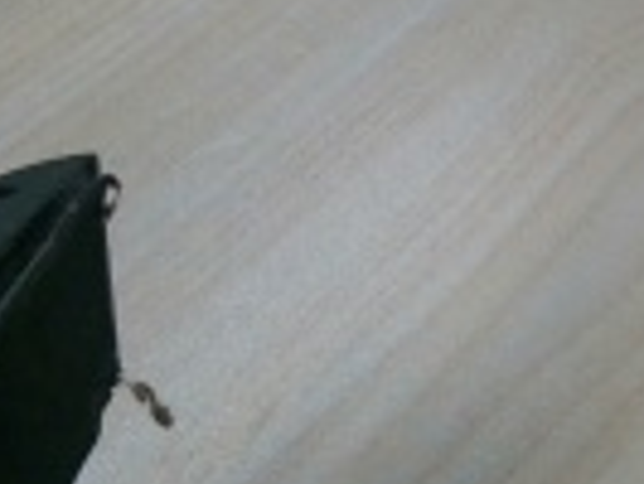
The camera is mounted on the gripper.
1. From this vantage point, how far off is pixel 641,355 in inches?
5.6 inches.
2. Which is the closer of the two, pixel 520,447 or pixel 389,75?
Pixel 520,447.
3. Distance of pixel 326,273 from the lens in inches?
5.8 inches.
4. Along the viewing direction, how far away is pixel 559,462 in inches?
5.3 inches.
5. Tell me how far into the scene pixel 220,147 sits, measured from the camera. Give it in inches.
6.2 inches.
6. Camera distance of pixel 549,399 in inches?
5.5 inches.
